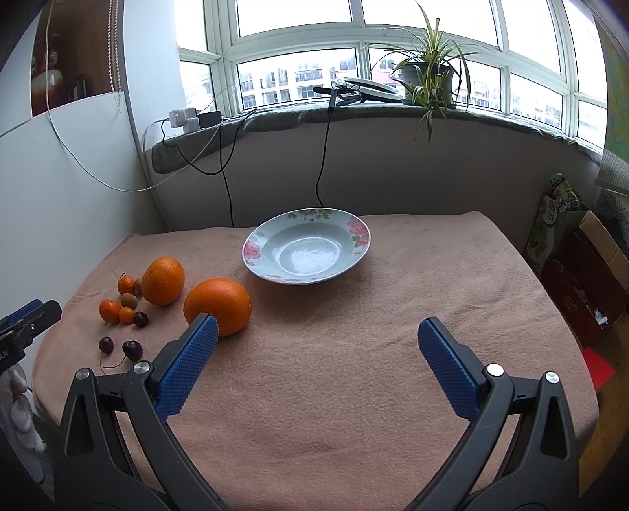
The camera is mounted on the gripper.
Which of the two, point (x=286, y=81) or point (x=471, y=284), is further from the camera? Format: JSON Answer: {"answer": "point (x=286, y=81)"}
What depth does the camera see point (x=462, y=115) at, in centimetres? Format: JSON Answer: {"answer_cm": 41.4}
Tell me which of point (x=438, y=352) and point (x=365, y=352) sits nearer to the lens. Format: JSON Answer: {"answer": "point (x=438, y=352)"}
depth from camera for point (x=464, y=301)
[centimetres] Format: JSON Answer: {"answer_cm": 24.0}
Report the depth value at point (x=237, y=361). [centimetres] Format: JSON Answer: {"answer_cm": 21.5}
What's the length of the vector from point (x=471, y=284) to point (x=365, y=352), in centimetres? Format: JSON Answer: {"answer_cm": 16.6}
